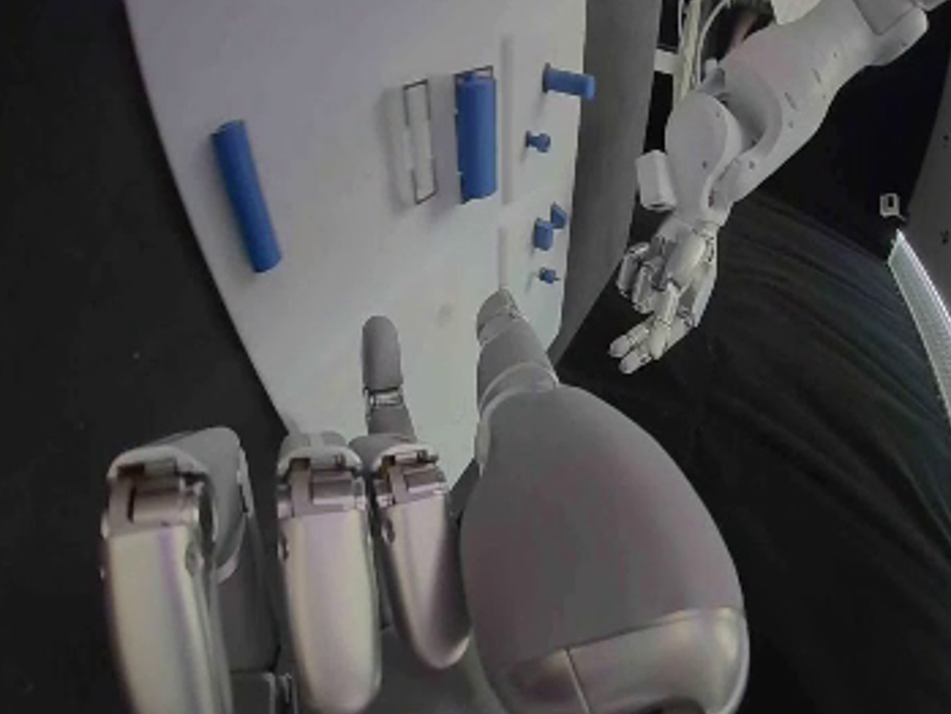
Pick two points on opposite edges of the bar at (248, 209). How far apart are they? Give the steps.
True size ≈ 5.1 cm
Edge pixels: (224, 123), (265, 270)
Size in pixels = √((265 − 224)² + (270 − 123)²) = 153 px
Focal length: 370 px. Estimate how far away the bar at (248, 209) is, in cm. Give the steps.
Distance from the camera = focal length × true size / size in pixels = 370 × 5.1 / 153 = 12.3 cm
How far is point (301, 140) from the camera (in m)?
0.140
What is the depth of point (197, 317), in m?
0.130
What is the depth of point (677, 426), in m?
0.912
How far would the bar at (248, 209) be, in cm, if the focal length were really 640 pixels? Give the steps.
Distance from the camera = focal length × true size / size in pixels = 640 × 5.1 / 153 = 21.3 cm
